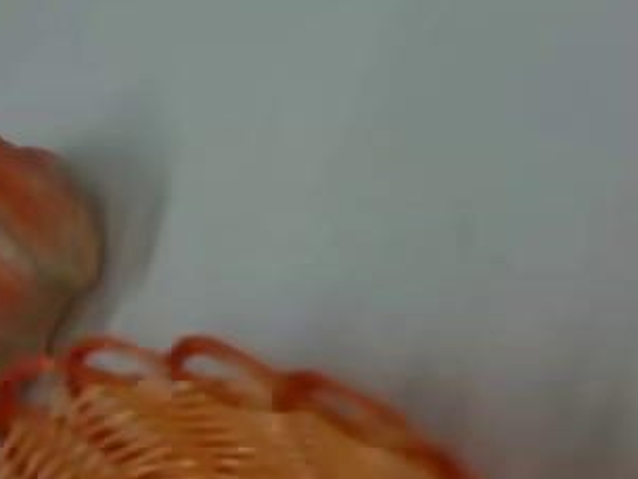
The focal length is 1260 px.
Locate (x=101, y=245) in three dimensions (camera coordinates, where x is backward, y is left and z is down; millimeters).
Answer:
(-339, 59, 2)

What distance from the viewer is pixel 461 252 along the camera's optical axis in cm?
27.5

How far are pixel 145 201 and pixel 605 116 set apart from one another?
0.132 m

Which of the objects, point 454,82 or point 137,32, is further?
point 137,32

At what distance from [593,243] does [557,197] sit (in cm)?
1.3

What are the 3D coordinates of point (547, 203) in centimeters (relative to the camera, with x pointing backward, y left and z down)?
(-26.6, -4.7, -0.8)

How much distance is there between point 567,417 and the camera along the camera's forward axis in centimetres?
24.8

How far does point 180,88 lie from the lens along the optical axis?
0.347m

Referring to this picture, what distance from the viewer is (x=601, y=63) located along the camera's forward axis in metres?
0.268

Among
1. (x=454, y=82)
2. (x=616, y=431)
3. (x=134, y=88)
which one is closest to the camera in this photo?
(x=616, y=431)

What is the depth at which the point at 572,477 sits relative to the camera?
0.244 m

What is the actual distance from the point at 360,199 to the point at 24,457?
9.8cm

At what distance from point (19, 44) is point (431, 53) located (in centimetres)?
16.3

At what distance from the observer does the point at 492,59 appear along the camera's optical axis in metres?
0.286

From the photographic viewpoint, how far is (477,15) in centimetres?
29.2

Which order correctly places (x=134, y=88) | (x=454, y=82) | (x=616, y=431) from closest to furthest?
(x=616, y=431), (x=454, y=82), (x=134, y=88)

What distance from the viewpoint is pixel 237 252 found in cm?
31.5

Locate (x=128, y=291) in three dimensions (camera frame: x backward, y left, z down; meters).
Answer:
(-0.334, 0.050, 0.014)

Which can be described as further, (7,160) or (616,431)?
(7,160)

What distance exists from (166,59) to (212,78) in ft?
0.071

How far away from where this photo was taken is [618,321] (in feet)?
0.814

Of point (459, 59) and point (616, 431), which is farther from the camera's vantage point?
point (459, 59)

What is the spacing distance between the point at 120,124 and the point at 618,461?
0.178 metres
